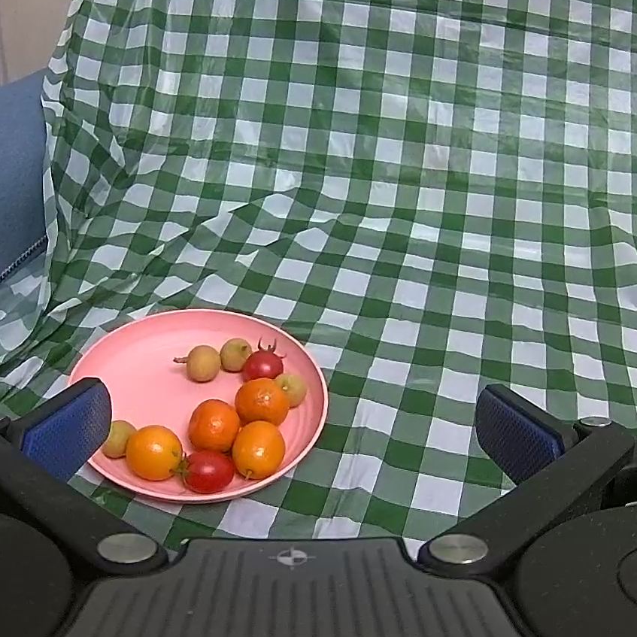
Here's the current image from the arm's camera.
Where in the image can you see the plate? x=143, y=374
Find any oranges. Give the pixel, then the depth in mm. x=214, y=424, 370 mm
